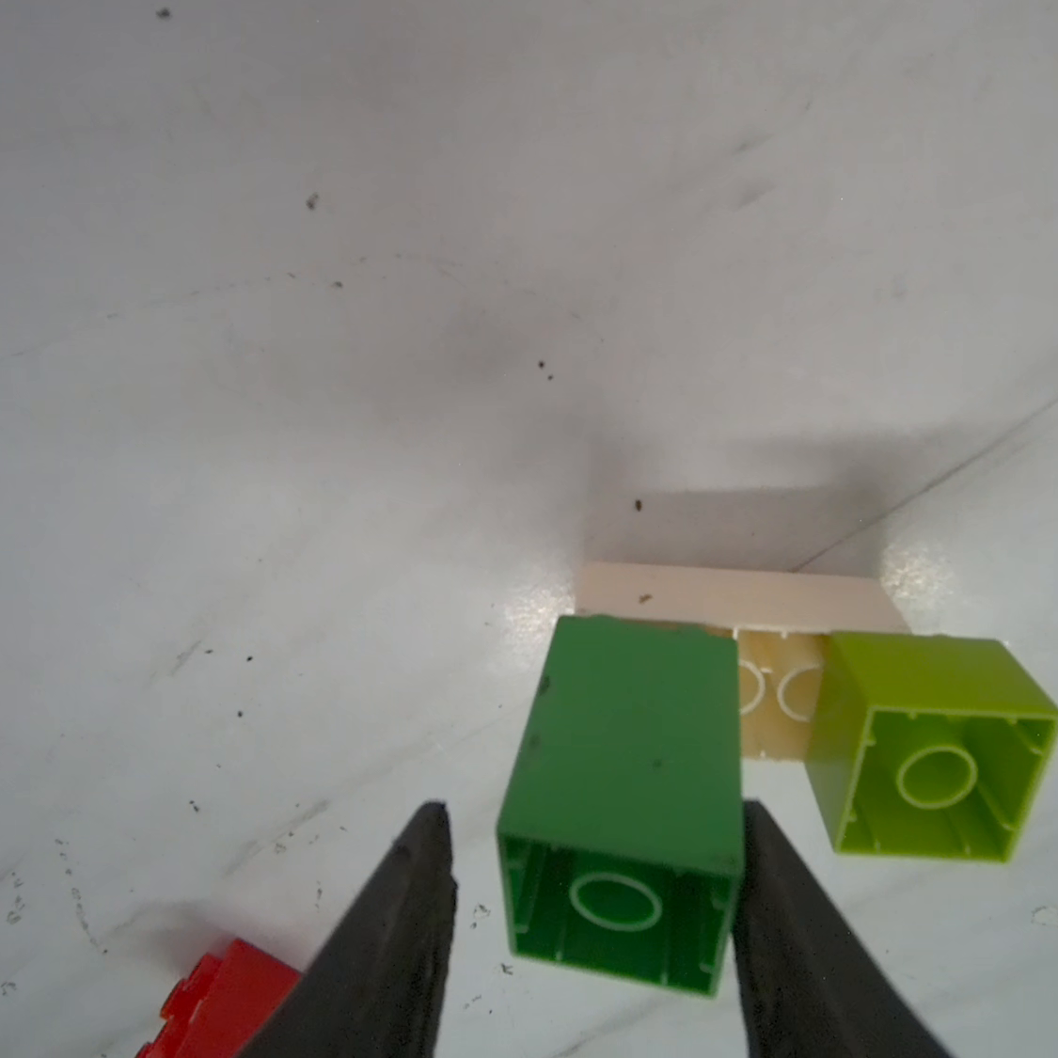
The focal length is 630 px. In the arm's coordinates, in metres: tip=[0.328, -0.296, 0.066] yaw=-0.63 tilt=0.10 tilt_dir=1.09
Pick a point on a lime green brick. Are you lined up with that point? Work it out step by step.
Lime green brick: at (937, 721)
Where the gripper would land: (594, 841)
Offset right in the picture ≈ 0.057 m
Offset up in the picture ≈ 0.008 m
Picture right, in the arm's axes = (cos(yaw), sin(yaw)) = (cos(-0.63), sin(-0.63)) = (0.808, -0.589)
Picture up, in the arm's axes = (-sin(yaw), cos(yaw)) = (0.589, 0.808)
Move = offset right × picture right + offset up × picture up = 0.057 × (0.808, -0.589) + 0.008 × (0.589, 0.808) = (0.051, -0.027) m
New position = tip + move = (0.328, -0.296) + (0.051, -0.027) = (0.379, -0.323) m
Length of the move = √(0.051² + (-0.027)²) = 0.058 m
Lined up (within 0.02 m)? 0.058 ≥ 0.02, so no
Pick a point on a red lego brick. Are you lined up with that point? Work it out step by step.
Red lego brick: at (228, 996)
Where the gripper would land: (594, 841)
Offset right in the picture ≈ -0.105 m
Offset up in the picture ≈ -0.110 m
Picture right, in the arm's axes = (cos(yaw), sin(yaw)) = (cos(-0.63), sin(-0.63)) = (0.808, -0.589)
Picture up, in the arm's axes = (-sin(yaw), cos(yaw)) = (0.589, 0.808)
Move = offset right × picture right + offset up × picture up = -0.105 × (0.808, -0.589) + (-0.110) × (0.589, 0.808) = (-0.150, -0.027) m
New position = tip + move = (0.328, -0.296) + (-0.150, -0.027) = (0.178, -0.323) m
Length of the move = √((-0.150)² + (-0.027)²) = 0.152 m
Lined up (within 0.02 m)? 0.152 ≥ 0.02, so no
